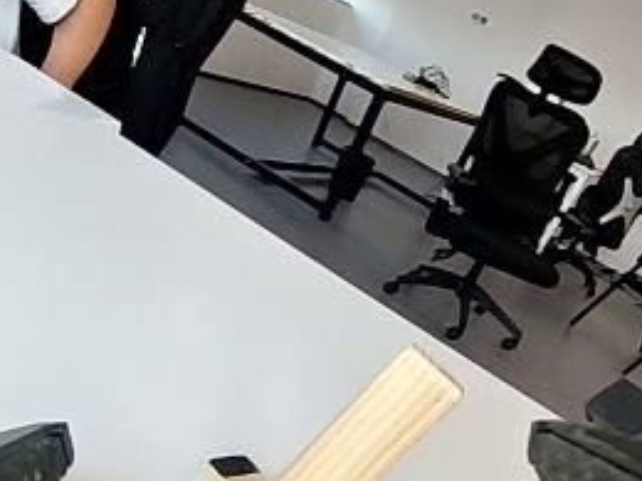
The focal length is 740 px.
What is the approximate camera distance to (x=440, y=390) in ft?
0.739

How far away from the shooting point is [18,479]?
79 millimetres

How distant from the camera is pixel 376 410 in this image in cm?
23.0

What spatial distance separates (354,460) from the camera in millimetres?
232

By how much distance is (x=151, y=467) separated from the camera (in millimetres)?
349
